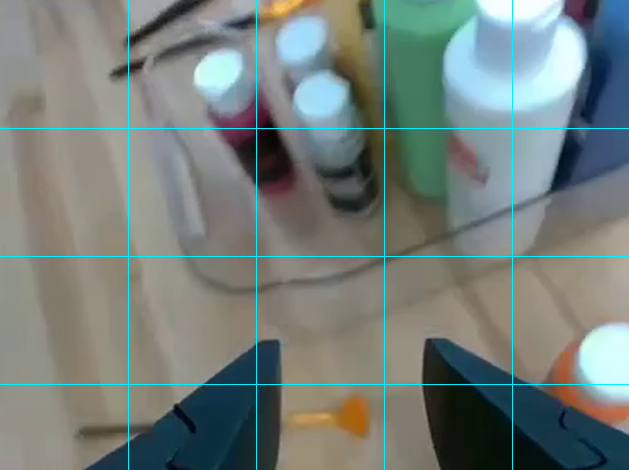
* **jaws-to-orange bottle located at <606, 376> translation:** 9 centimetres to the right, 4 centimetres down and 7 centimetres forward
